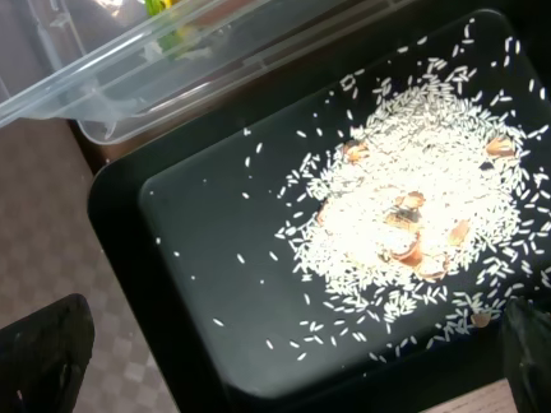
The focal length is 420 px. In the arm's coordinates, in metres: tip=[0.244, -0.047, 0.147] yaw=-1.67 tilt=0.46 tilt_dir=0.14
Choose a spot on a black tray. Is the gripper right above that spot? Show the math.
Black tray: at (154, 198)
Going straight down, the gripper lands at: (322, 245)
Error right in the image ≈ -0.106 m
Error up in the image ≈ 0.028 m
Image right, in the arm's axes = (cos(yaw), sin(yaw)) = (cos(-1.67), sin(-1.67)) = (-0.099, -0.995)
Image up, in the arm's axes = (-sin(yaw), cos(yaw)) = (0.995, -0.099)
Move = error right * image right + error up * image up = -0.106 * (-0.099, -0.995) + 0.028 * (0.995, -0.099) = (0.038, 0.103) m
Goal = tip + move = (0.244, -0.047) + (0.038, 0.103) = (0.282, 0.056) m
Length of the move = sqrt(0.038^2 + 0.103^2) = 0.110 m
Lined up (within 0.02 m)? 0.110 >= 0.02, so no
